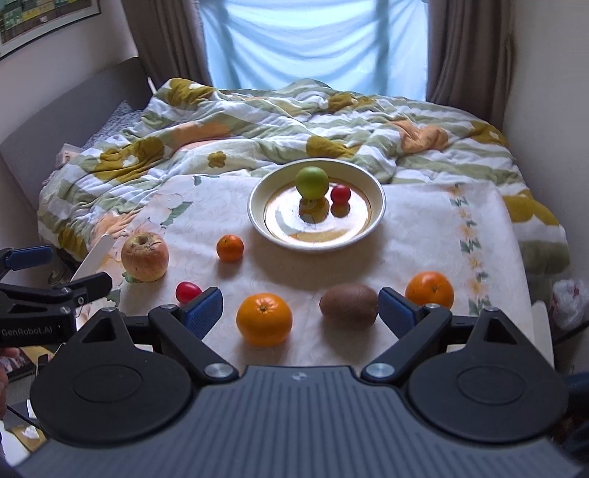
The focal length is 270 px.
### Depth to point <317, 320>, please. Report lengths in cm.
29.0

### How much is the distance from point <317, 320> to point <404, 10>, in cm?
151.5

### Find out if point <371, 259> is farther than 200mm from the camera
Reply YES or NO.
YES.

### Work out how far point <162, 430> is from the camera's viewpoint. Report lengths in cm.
3.5

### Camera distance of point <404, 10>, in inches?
39.9

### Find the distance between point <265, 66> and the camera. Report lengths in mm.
1422

